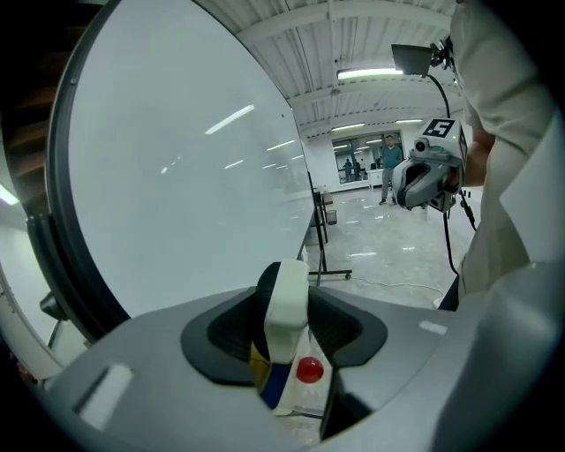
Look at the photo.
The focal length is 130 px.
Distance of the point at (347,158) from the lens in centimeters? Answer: 410.8 cm.
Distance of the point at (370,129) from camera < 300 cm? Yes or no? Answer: No.
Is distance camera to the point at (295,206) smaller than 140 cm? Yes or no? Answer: Yes.
